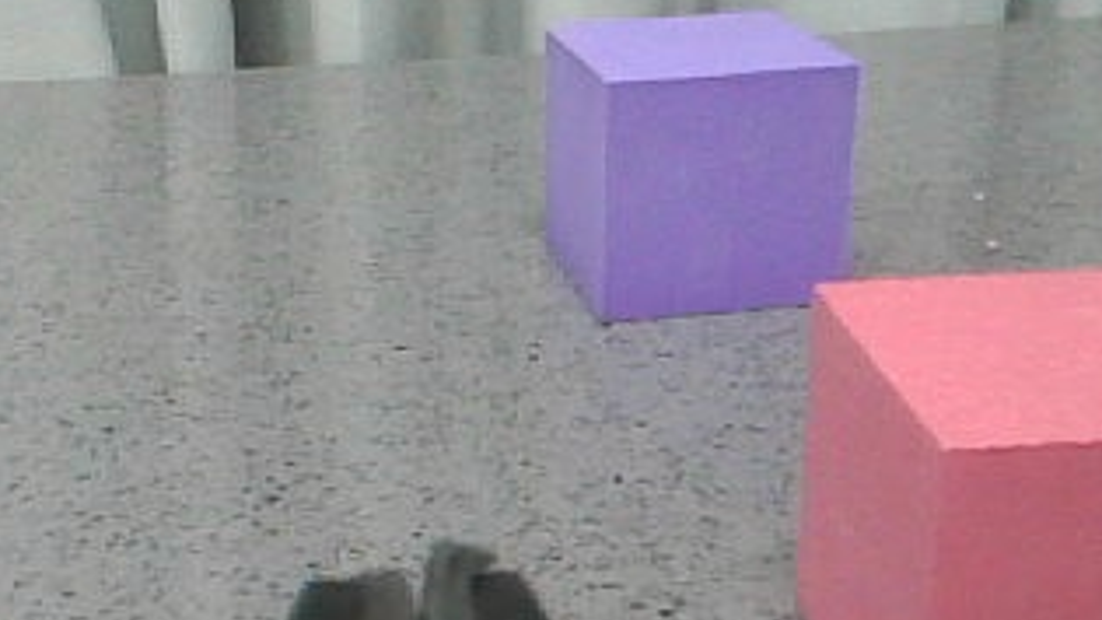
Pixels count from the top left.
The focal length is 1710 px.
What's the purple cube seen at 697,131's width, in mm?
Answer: ~76 mm.
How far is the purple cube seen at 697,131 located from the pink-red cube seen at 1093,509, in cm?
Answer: ~18.4 cm.
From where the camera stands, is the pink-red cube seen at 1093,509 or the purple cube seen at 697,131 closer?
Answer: The pink-red cube.
